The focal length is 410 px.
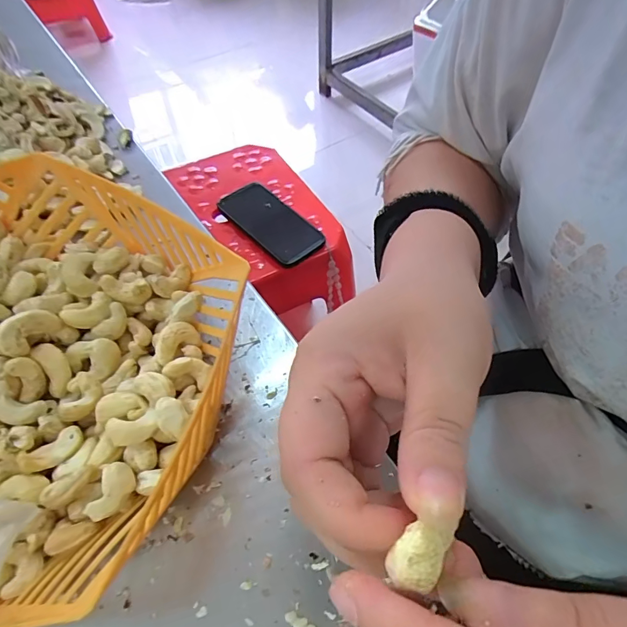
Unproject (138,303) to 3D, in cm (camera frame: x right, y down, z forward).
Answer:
(-9.9, -0.4, 24.3)

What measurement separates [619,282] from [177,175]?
2.223 feet

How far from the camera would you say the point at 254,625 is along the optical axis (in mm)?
171

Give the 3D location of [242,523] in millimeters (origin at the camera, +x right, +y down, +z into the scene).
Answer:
(-35, 105, 196)

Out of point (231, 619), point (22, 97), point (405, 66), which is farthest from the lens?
point (405, 66)

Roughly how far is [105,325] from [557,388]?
0.26 meters

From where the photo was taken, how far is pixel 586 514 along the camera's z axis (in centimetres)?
21.3

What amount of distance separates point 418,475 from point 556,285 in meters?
0.13

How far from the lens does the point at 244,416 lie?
0.23 m

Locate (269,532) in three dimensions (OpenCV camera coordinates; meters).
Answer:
(-0.022, 0.108, 0.193)

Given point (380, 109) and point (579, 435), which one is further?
point (380, 109)

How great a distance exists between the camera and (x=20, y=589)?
16.5 cm

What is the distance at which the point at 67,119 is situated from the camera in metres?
0.36

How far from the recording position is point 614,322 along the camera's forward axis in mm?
162

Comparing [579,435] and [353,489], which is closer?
[353,489]

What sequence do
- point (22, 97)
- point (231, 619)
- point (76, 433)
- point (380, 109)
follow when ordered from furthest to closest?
1. point (380, 109)
2. point (22, 97)
3. point (76, 433)
4. point (231, 619)

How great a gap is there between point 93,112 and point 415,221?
0.32 metres

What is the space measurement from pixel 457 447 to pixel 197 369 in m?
0.14

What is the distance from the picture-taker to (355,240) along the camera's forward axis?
1343 millimetres

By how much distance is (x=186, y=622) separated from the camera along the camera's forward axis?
173 mm

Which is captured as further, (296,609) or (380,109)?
(380,109)

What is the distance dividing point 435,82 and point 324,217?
395 mm

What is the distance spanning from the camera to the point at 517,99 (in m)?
0.21
